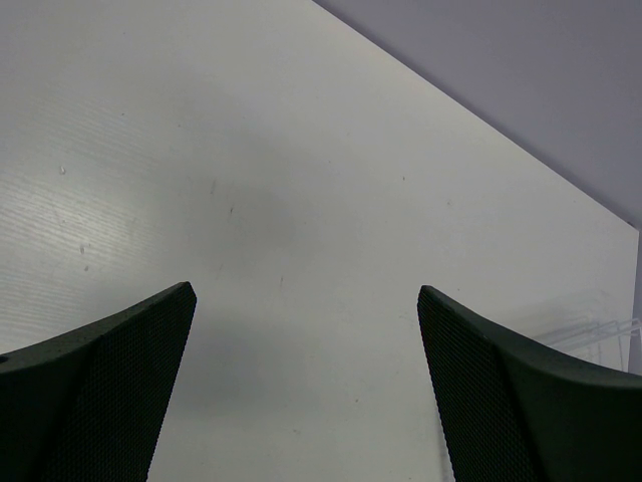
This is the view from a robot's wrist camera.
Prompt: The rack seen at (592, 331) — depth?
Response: 679 mm

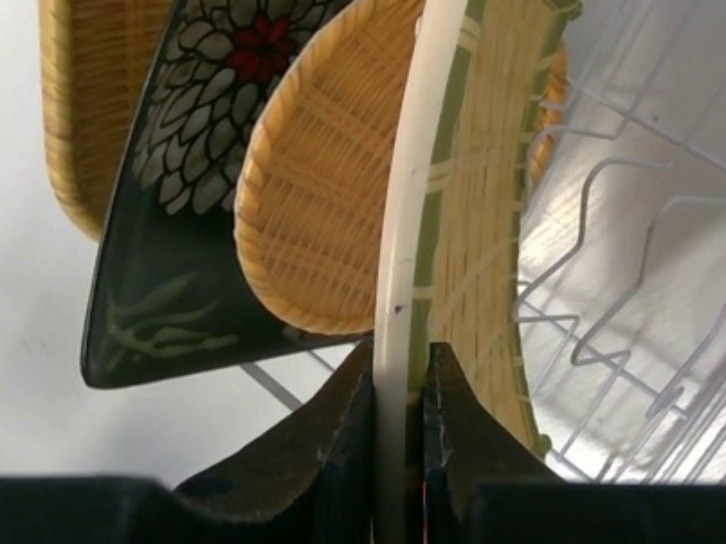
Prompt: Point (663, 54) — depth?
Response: 324 mm

